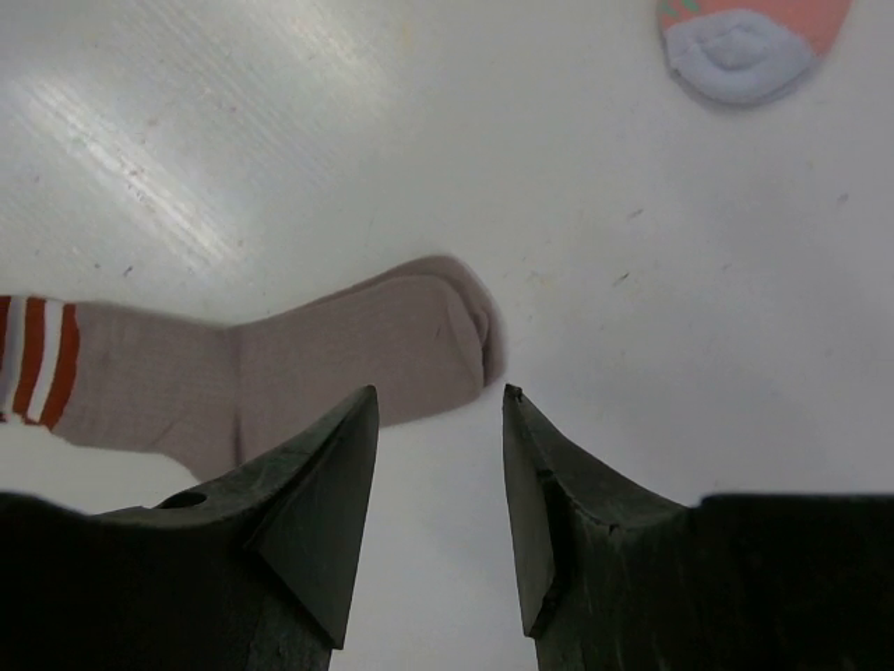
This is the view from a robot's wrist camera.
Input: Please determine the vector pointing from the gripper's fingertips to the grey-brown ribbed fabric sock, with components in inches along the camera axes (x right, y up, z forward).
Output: [-7.1, -0.2, 5.8]
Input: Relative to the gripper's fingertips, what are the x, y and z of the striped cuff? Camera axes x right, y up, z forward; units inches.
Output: [-8.6, 0.8, 5.6]
